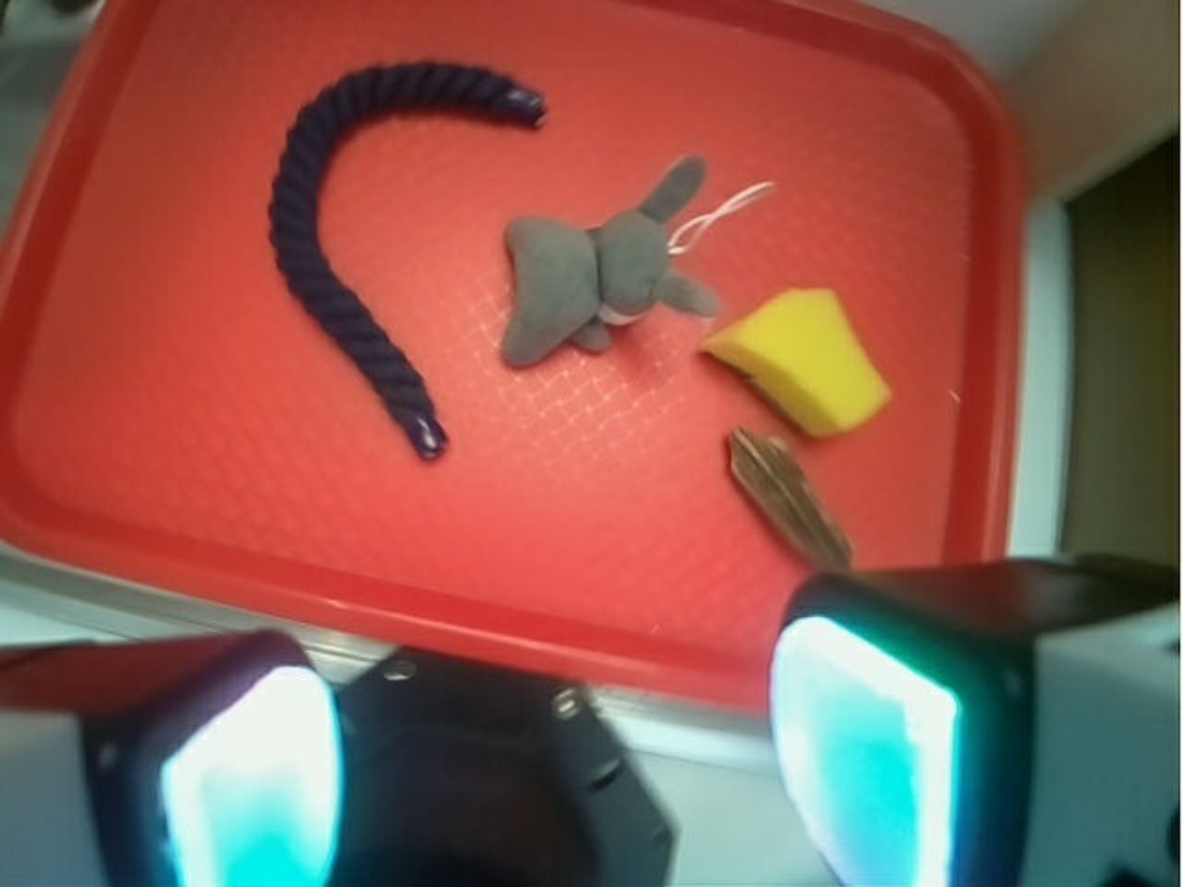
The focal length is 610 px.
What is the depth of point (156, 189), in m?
0.235
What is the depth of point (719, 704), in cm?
21.5
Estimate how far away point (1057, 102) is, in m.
0.231
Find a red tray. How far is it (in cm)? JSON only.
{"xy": [222, 461], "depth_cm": 22.4}
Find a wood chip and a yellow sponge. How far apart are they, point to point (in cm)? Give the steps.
Wood chip: at (789, 496), depth ≈ 22.5 cm
Yellow sponge: at (804, 363), depth ≈ 22.0 cm
Gap across the image ≈ 4.9 cm
Depth gap = 22.5 − 22.0 = 0.5 cm
Total distance = √(gap across the image² + depth gap²) = √(4.9² + 0.5²) = 4.9 cm
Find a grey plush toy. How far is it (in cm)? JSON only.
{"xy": [591, 279], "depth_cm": 21.1}
